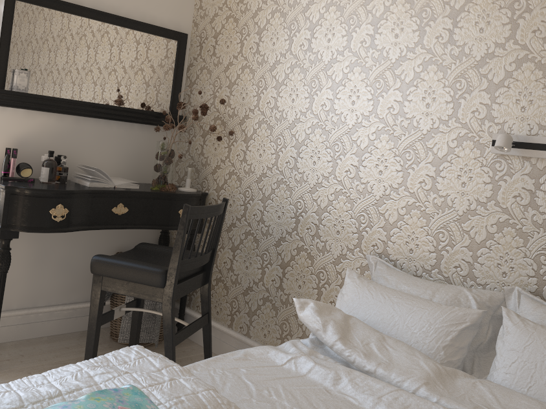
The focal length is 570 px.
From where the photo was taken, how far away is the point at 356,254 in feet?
8.13

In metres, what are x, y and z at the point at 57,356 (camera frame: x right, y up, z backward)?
(-1.03, -0.73, -2.82)

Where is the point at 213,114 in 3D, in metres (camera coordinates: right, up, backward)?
(-0.34, 0.51, -3.20)

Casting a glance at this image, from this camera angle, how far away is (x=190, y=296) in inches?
130

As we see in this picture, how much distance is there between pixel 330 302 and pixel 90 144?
4.97ft

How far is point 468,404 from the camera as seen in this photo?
1533 millimetres

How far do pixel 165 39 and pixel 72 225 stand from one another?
4.13 ft

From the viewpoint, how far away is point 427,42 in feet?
7.31

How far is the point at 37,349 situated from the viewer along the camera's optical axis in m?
2.88

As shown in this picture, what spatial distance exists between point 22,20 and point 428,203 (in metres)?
2.07

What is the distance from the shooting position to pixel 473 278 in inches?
82.9

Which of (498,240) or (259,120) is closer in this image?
(498,240)

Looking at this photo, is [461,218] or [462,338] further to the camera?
[461,218]

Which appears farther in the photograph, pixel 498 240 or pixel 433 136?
pixel 433 136

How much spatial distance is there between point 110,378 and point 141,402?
30 cm

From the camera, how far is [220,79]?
3155mm

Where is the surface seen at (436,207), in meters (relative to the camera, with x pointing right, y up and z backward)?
(0.63, -0.01, -2.21)

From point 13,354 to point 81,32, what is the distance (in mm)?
1623

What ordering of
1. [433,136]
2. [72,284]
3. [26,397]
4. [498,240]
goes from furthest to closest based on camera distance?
[72,284] > [433,136] > [498,240] > [26,397]

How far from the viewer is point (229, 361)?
69.0 inches

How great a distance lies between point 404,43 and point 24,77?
1.79 meters

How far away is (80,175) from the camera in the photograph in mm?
2933

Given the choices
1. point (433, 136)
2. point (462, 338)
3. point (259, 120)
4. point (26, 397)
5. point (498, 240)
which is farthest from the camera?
point (259, 120)
